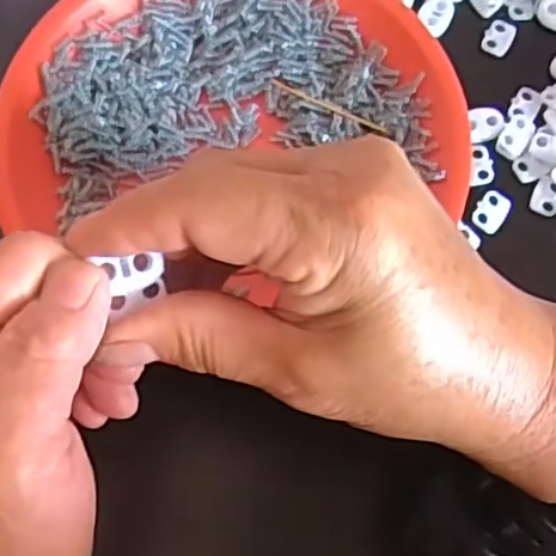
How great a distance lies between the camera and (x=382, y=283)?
0.175 metres

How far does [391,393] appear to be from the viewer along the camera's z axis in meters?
0.191

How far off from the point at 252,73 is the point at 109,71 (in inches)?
2.54

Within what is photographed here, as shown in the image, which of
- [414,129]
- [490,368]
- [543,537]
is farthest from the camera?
[414,129]

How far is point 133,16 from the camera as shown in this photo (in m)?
0.336

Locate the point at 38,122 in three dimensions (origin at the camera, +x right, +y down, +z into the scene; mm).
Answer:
(-103, -67, 315)

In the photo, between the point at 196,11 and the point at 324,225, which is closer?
the point at 324,225

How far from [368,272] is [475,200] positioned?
0.557 feet

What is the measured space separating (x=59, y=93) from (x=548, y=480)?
244 mm

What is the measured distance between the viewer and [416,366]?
186 mm

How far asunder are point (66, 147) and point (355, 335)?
18.8 cm

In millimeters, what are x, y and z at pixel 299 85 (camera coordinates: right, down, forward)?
(10, -88, 337)

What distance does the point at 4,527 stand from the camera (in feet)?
0.561

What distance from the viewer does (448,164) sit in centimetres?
30.8

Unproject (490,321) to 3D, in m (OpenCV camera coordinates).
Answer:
(0.056, 0.011, 0.197)

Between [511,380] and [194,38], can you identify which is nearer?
[511,380]

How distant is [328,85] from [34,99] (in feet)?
0.425

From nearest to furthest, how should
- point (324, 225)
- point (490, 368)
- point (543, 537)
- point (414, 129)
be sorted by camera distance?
1. point (324, 225)
2. point (490, 368)
3. point (543, 537)
4. point (414, 129)

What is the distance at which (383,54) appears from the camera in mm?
332

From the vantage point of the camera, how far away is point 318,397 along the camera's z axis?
0.196 m

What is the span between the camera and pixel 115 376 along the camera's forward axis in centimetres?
23.0

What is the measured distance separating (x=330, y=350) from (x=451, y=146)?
6.20 inches

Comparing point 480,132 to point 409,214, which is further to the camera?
point 480,132
